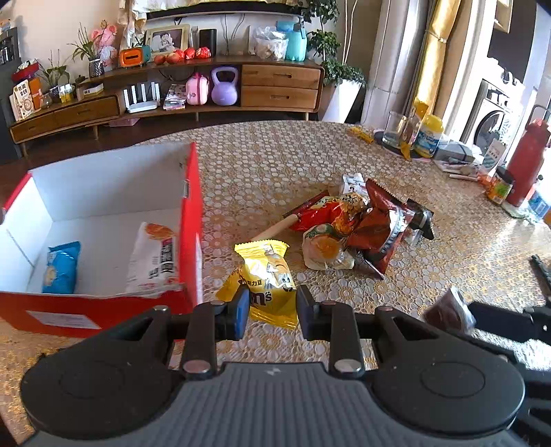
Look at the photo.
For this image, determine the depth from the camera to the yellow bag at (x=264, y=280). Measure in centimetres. 13.6cm
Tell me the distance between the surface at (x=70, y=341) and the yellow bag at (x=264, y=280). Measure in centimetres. 24.9cm
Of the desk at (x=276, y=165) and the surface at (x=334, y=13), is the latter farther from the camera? yes
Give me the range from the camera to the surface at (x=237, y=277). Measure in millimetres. 142mm
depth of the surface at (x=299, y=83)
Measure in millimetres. 1426mm
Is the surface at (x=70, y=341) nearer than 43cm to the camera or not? yes
